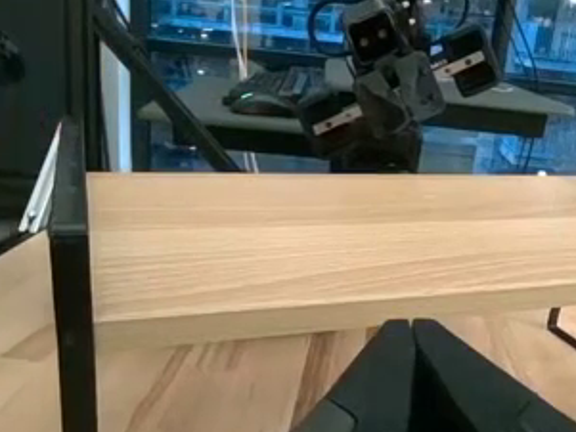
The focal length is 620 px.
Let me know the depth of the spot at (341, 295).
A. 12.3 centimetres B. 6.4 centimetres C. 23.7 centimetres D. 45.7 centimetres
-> C
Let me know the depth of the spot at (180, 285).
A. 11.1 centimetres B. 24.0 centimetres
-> B
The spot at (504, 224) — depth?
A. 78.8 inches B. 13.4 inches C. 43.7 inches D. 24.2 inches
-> B
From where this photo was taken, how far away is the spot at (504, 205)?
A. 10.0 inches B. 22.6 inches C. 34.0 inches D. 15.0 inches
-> D
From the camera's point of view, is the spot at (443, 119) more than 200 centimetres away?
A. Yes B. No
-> B
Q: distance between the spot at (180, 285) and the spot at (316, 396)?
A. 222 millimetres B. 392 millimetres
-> A
